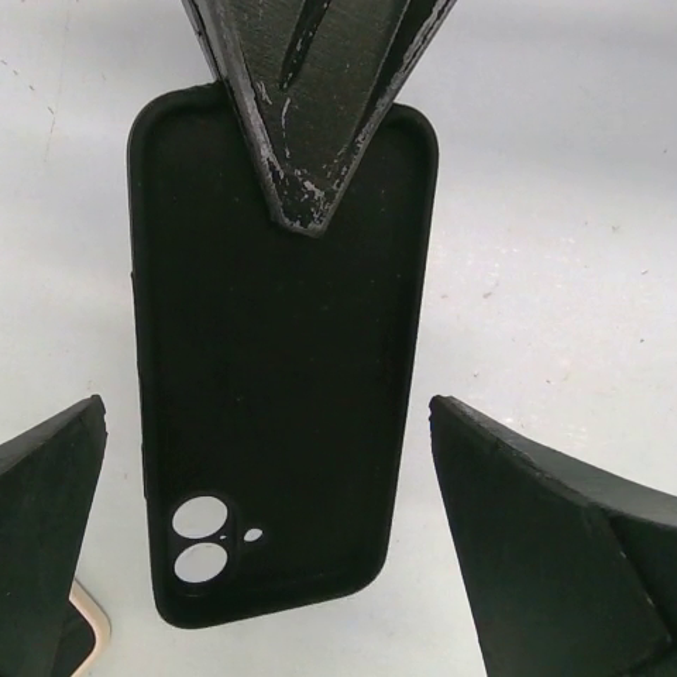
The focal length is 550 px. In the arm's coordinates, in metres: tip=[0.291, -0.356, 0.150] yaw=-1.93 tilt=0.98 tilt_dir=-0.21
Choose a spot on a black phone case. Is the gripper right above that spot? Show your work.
Black phone case: at (282, 381)
Going straight down, the gripper lands at: (266, 408)
Error right in the picture ≈ 0.005 m
Error up in the picture ≈ 0.007 m
Picture right, in the arm's axes = (cos(yaw), sin(yaw)) = (cos(-1.93), sin(-1.93)) = (-0.352, -0.936)
Picture up, in the arm's axes = (-sin(yaw), cos(yaw)) = (0.936, -0.352)
Move = error right * picture right + error up * picture up = 0.005 * (-0.352, -0.936) + 0.007 * (0.936, -0.352) = (0.005, -0.007) m
Goal = tip + move = (0.291, -0.356) + (0.005, -0.007) = (0.296, -0.363) m
Distance to move = sqrt(0.005^2 + (-0.007)^2) = 0.009 m
Lined up (within 0.02 m)? 0.009 < 0.02, so yes
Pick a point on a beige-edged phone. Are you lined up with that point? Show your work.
Beige-edged phone: at (88, 632)
Going straight down, the gripper lands at: (266, 408)
Error right in the picture ≈ -0.131 m
Error up in the picture ≈ -0.126 m
Picture right, in the arm's axes = (cos(yaw), sin(yaw)) = (cos(-1.93), sin(-1.93)) = (-0.352, -0.936)
Picture up, in the arm's axes = (-sin(yaw), cos(yaw)) = (0.936, -0.352)
Move = error right * picture right + error up * picture up = -0.131 * (-0.352, -0.936) + (-0.126) * (0.936, -0.352) = (-0.072, 0.167) m
Goal = tip + move = (0.291, -0.356) + (-0.072, 0.167) = (0.219, -0.189) m
Distance to move = sqrt((-0.072)^2 + 0.167^2) = 0.182 m
Lined up (within 0.02 m)? 0.182 >= 0.02, so no
